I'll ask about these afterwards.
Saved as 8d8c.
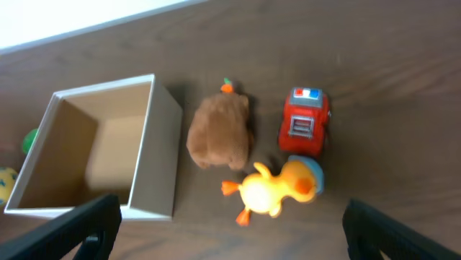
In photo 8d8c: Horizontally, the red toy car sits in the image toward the right.
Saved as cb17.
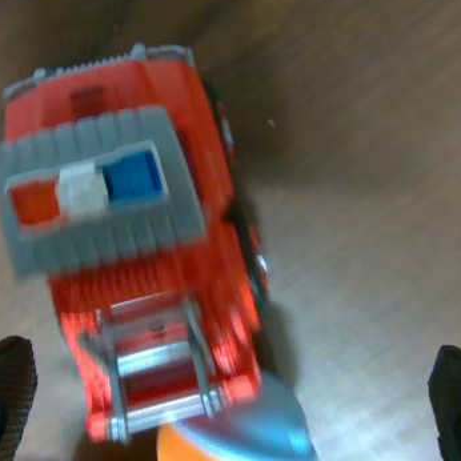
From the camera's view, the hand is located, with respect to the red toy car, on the right.
